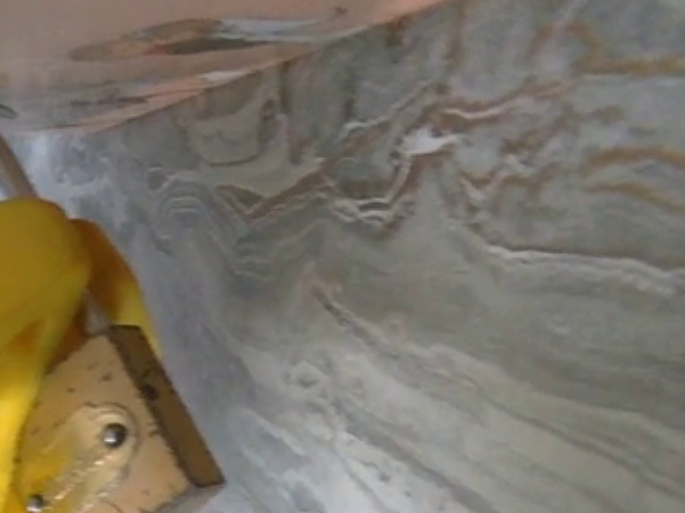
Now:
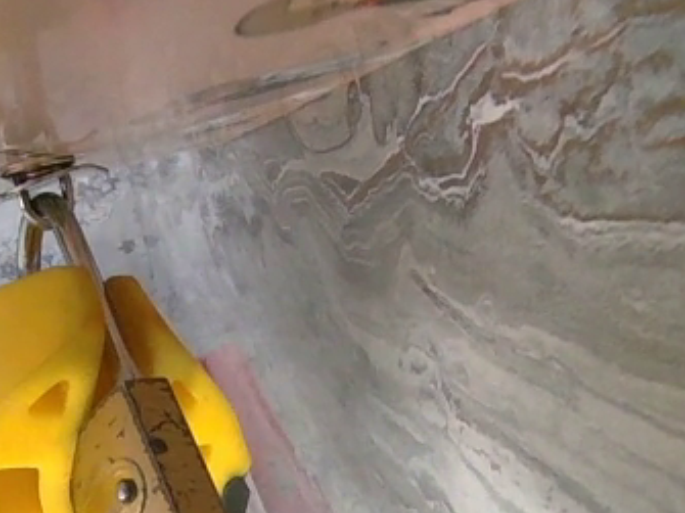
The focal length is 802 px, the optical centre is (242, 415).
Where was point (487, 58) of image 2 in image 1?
[430, 94]
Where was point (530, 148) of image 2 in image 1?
[465, 179]
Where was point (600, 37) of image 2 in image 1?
[552, 87]
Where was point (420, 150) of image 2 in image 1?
[341, 172]
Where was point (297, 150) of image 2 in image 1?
[191, 161]
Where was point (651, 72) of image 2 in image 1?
[599, 124]
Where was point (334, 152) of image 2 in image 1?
[237, 166]
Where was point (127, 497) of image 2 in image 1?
moved
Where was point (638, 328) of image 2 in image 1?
[558, 350]
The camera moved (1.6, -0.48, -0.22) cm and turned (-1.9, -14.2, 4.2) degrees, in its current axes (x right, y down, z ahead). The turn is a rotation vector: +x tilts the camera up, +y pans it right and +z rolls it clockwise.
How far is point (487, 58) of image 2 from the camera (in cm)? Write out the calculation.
In image 1: (430, 94)
Lens distortion: small
Without the rotation = (430, 94) rotated by (1.9, 14.2, -4.2) degrees = (633, 9)
Shift in x = 633 − 487 = 146 px
Pixels from centre = 633 − 242 = 391 px
Depth = (focal length × move right − pixels from centre × move ahead) ÷ shift = (802 × 1.6 − 391 × (-0.22)) ÷ 146 = (1283.2 − (-86.02)) ÷ 146 = 1369.22 ÷ 146 = 9.4 cm
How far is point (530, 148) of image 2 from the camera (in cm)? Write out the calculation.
In image 1: (465, 179)
Lens distortion: small
Without the rotation = (465, 179) rotated by (1.9, 14.2, -4.2) degrees = (682, 97)
Shift in x = 682 − 530 = 152 px
Pixels from centre = 682 − 242 = 440 px
Depth = (focal length × move right − pixels from centre × move ahead) ÷ shift = (802 × 1.6 − 440 × (-0.22)) ÷ 152 = (1283.2 − (-96.8)) ÷ 152 = 1380 ÷ 152 = 9.1 cm
